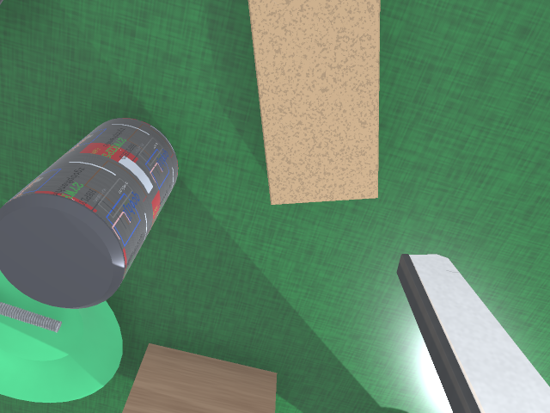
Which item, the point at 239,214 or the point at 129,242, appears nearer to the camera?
the point at 129,242

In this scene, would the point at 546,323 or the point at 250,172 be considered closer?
the point at 250,172

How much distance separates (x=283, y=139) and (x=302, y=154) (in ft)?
0.050

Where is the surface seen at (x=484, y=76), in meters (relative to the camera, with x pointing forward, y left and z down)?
(0.285, -0.127, -0.079)

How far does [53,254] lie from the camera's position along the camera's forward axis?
0.211 meters

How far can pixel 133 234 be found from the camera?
0.229m

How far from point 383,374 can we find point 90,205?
1.011 ft

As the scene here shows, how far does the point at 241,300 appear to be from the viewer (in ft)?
1.233

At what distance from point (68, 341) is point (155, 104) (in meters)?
0.237

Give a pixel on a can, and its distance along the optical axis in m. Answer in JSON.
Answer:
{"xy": [85, 215], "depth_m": 0.203}

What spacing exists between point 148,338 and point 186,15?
0.886 feet

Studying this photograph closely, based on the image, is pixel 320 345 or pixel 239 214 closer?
pixel 239 214

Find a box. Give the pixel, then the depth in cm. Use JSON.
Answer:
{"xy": [318, 97], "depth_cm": 26.4}

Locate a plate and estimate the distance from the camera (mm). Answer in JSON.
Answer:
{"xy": [5, 340], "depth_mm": 404}

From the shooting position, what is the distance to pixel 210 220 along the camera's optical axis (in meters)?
0.341

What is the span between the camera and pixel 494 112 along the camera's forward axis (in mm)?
295

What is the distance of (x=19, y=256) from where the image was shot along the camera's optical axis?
0.699 feet

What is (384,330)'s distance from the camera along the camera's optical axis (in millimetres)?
384

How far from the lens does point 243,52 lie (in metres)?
0.283

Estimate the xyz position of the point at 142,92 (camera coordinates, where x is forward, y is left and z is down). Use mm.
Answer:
(297, 87, -75)
